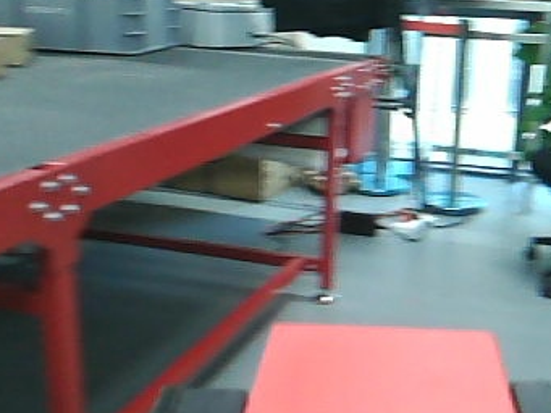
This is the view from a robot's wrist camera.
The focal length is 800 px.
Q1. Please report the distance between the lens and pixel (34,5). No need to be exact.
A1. I'd estimate 267cm.

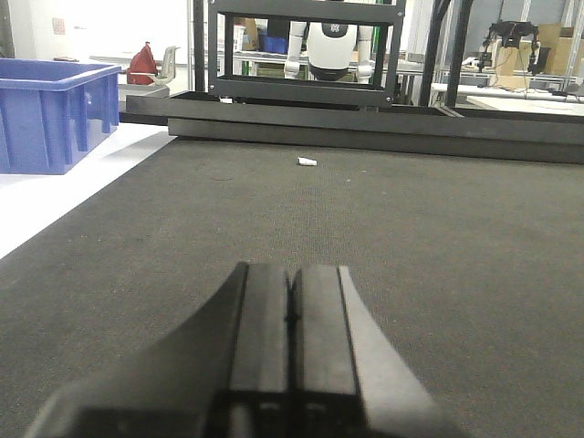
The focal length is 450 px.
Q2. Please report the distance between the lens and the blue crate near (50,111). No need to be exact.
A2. I'd estimate 74cm.

